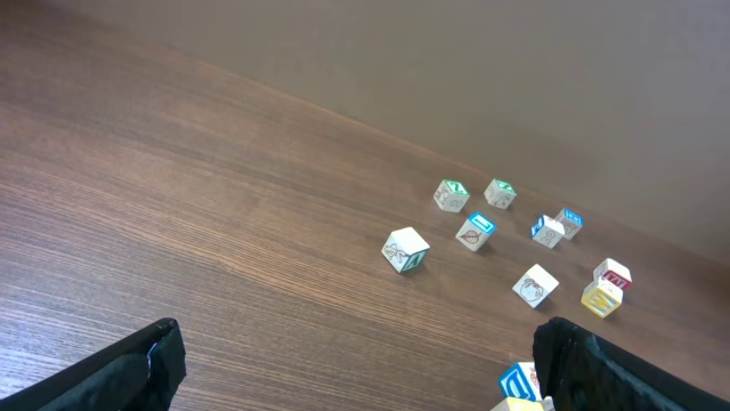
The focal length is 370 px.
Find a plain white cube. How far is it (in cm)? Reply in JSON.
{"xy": [406, 247], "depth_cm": 35.3}
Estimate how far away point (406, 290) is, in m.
0.35
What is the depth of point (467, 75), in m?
0.56
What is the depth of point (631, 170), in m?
0.63
